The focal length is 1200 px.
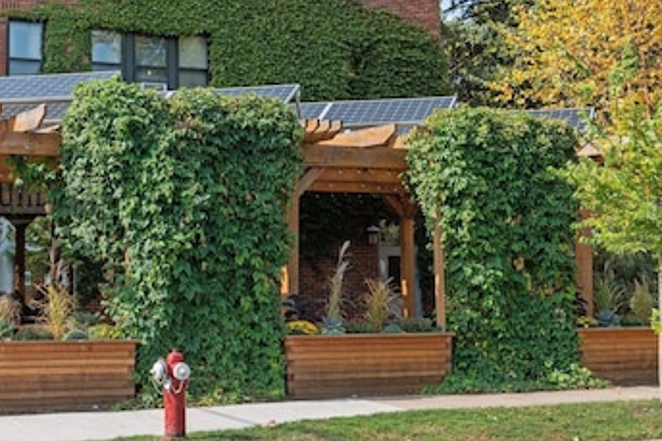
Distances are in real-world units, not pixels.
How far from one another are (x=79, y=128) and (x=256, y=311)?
305cm

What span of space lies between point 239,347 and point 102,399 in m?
1.75

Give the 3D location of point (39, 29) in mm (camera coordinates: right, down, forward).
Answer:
(-5451, -3563, 22000)

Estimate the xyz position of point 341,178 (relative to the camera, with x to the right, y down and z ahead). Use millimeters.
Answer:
(155, -636, 18081)

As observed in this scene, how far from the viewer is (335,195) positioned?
2313cm

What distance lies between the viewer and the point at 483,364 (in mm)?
15856

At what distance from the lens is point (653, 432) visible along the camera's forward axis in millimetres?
12398

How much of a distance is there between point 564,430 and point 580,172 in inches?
136

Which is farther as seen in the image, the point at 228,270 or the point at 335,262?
the point at 335,262

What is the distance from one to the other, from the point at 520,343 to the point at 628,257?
18.1 feet

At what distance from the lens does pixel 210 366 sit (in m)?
14.2

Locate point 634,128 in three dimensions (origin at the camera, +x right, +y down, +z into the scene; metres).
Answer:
(3.45, -1.07, 14.09)

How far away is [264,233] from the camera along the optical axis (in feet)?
47.7

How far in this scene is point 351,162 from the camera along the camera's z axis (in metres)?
15.9

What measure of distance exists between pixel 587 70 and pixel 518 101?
3.00 meters

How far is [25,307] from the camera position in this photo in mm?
21805

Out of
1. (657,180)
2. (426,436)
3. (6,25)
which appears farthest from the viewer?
(6,25)

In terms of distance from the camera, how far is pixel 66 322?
13890 mm

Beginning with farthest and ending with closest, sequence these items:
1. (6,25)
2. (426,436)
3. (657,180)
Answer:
(6,25), (657,180), (426,436)

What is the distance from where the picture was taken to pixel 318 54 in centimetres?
2440

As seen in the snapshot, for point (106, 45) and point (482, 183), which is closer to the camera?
point (482, 183)

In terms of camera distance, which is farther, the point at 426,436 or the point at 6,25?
the point at 6,25

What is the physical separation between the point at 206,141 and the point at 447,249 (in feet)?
12.2
